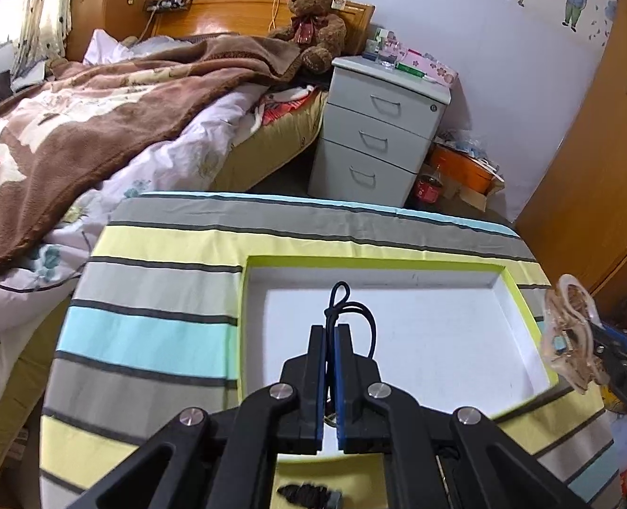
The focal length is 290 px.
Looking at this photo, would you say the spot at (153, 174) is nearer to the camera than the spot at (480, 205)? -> yes
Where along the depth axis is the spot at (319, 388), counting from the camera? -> 2.9 inches
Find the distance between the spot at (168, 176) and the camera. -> 17.3 inches
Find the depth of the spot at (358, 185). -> 42.1 inches
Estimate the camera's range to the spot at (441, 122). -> 45.7 inches
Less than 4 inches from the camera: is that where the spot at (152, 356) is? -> no
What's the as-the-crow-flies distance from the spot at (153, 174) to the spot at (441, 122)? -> 48.6 inches
